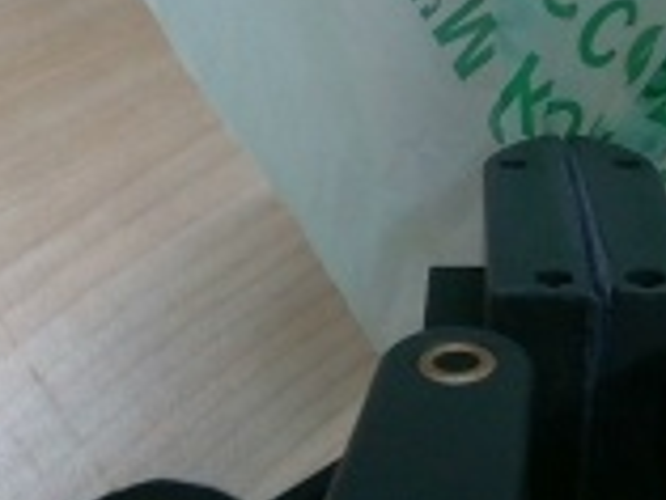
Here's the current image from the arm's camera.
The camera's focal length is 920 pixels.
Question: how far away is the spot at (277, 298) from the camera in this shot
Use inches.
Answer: approx. 7.6 in

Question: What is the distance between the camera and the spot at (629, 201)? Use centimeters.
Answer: approx. 9.4 cm

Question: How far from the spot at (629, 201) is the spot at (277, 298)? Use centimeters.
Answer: approx. 10.9 cm

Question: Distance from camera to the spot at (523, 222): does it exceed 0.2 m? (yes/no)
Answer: no

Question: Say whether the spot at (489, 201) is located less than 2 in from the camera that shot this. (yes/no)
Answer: no

